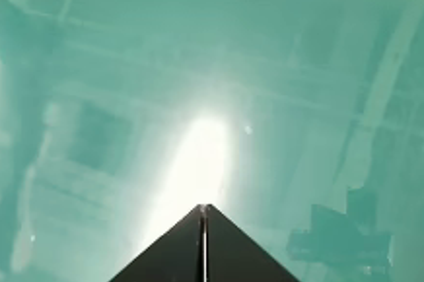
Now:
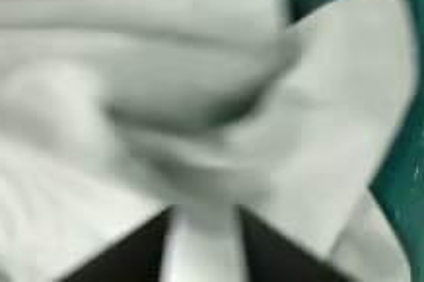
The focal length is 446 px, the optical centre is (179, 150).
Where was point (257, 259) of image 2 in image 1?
on the gripper
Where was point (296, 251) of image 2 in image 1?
on the gripper
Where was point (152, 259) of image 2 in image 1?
on the gripper
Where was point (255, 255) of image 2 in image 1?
on the gripper
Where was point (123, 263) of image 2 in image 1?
on the gripper
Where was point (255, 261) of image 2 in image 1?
on the gripper
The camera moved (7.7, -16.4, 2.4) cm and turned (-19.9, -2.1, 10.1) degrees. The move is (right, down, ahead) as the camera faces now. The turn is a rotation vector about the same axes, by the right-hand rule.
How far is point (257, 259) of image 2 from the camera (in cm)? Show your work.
Match in image 1: it moves with the camera, so can't triangulate
Estimated depth ≈ 13.9 cm
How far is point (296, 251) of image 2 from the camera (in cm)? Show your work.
Match in image 1: it moves with the camera, so can't triangulate
Estimated depth ≈ 12.6 cm
